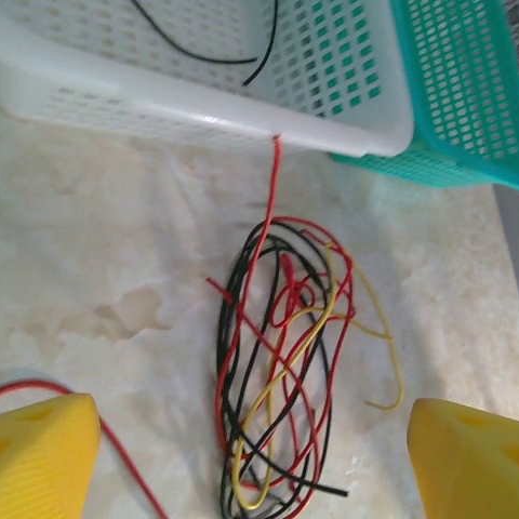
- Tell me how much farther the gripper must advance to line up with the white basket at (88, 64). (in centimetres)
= 8.4
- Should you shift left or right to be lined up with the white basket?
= left
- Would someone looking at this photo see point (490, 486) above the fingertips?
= no
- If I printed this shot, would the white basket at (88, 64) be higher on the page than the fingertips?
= yes
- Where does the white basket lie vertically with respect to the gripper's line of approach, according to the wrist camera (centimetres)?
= up by 7.0
